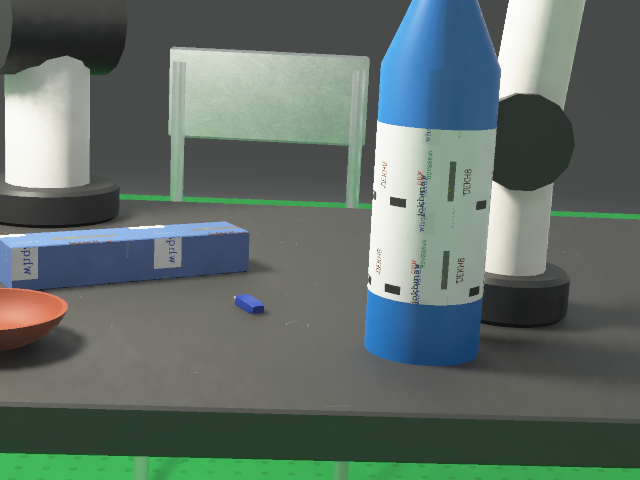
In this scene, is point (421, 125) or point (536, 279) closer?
point (421, 125)

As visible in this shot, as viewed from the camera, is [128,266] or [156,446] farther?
[128,266]

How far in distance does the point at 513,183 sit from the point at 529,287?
0.075 m

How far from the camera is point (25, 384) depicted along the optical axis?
24.20 inches

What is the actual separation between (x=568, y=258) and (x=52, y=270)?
0.483 metres

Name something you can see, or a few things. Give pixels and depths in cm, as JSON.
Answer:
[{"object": "plug", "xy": [249, 304], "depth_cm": 77.8}]

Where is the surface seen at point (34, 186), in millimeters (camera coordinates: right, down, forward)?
(-280, -52, 1054)

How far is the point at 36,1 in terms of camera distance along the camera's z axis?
0.999m

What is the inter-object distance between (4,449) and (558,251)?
0.620 meters

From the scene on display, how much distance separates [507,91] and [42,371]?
0.373 metres

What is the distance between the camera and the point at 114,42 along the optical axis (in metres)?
1.056

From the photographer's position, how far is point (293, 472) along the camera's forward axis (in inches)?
87.87

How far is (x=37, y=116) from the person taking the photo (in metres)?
1.040

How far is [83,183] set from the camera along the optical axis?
3.548ft

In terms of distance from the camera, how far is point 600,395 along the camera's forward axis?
2.112 ft

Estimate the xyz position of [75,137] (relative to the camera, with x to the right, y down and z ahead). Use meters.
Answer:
(-0.241, -0.101, 1.061)

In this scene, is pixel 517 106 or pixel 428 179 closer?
pixel 428 179

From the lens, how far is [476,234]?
0.676 metres
